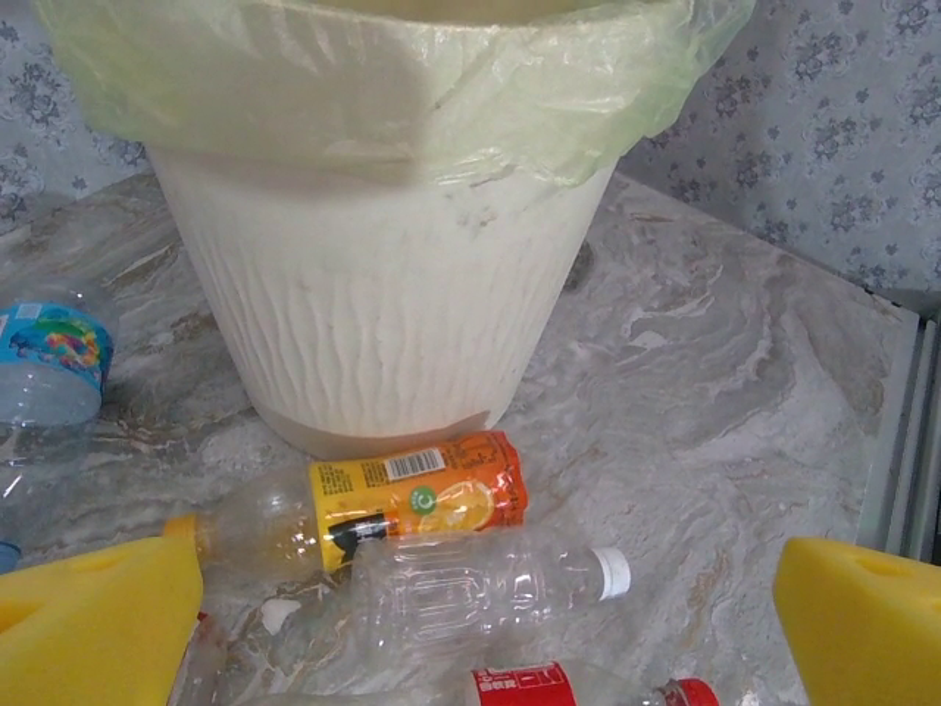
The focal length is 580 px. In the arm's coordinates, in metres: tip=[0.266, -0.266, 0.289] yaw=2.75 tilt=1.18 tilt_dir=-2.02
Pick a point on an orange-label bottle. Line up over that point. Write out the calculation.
Orange-label bottle: pixel (421, 500)
Where the gripper would land: below the image
Error right in the image: about -0.011 m
Error up in the image: about 0.121 m
Image right, in the arm's axes = (cos(yaw), sin(yaw)) = (cos(2.75), sin(2.75)) = (-0.924, 0.382)
Image up, in the arm's axes = (-sin(yaw), cos(yaw)) = (-0.382, -0.924)
Move = error right * image right + error up * image up = -0.011 * (-0.924, 0.382) + 0.121 * (-0.382, -0.924) = (-0.036, -0.116) m
Target = tip + move = (0.266, -0.266) + (-0.036, -0.116) = (0.230, -0.382) m
Length of the move = sqrt((-0.036)^2 + (-0.116)^2) = 0.121 m
Already lined up (within 0.02 m)? 0.121 >= 0.02, so no
